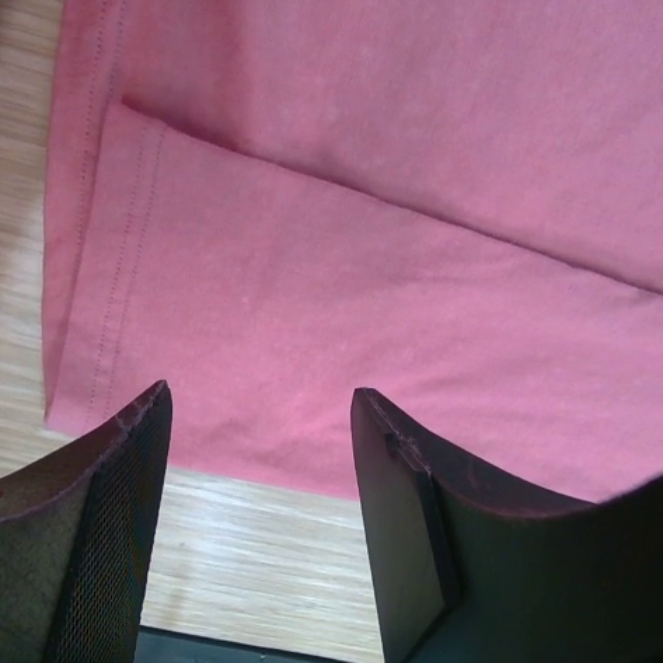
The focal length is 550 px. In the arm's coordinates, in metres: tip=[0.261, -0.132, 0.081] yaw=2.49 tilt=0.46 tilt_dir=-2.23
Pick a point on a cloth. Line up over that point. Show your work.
Cloth: at (442, 199)
Going straight down, the gripper lands at: (266, 303)
Error right in the image ~ 0.062 m
Error up in the image ~ 0.040 m
Image right, in the arm's axes = (cos(yaw), sin(yaw)) = (cos(2.49), sin(2.49)) = (-0.795, 0.606)
Image up, in the arm's axes = (-sin(yaw), cos(yaw)) = (-0.606, -0.795)
Move = error right * image right + error up * image up = 0.062 * (-0.795, 0.606) + 0.040 * (-0.606, -0.795) = (-0.074, 0.006) m
New position = tip + move = (0.261, -0.132) + (-0.074, 0.006) = (0.187, -0.126) m
Length of the move = sqrt((-0.074)**2 + 0.006**2) = 0.074 m
Lined up to begin with (within 0.02 m)? 0.074 >= 0.02, so no
